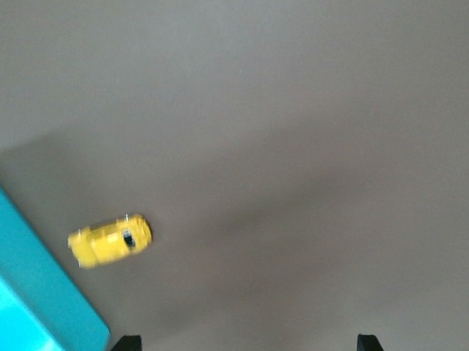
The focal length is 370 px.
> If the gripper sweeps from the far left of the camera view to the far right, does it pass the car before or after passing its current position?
Before.
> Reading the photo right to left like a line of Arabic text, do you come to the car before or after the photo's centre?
After.
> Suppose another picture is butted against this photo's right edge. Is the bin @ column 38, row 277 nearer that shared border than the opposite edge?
No.
